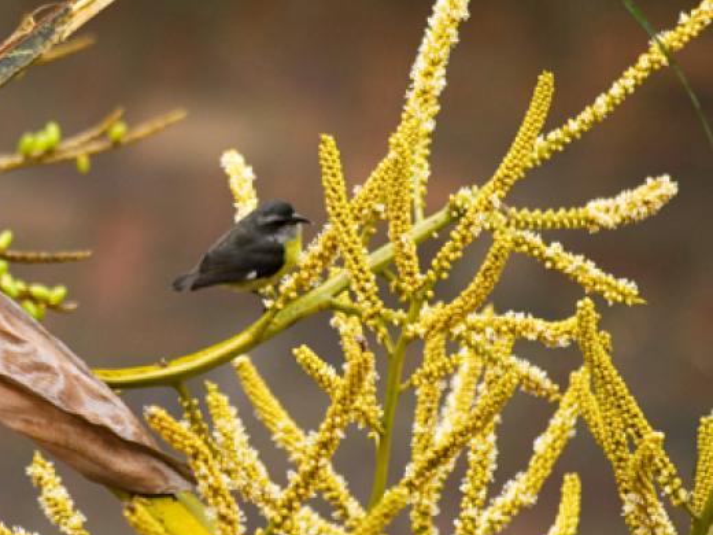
distance between the spot at pixel (74, 403) and the yellow flower spike at (417, 109) - 1 ft
the green plant stalk at (263, 324) distance to camera - 5 ft
the yellow flower spike at (417, 109) range from camera - 4 ft
camera-to-spot at pixel (21, 380) distance - 4 ft
the spot at pixel (33, 386) z-depth - 4 ft
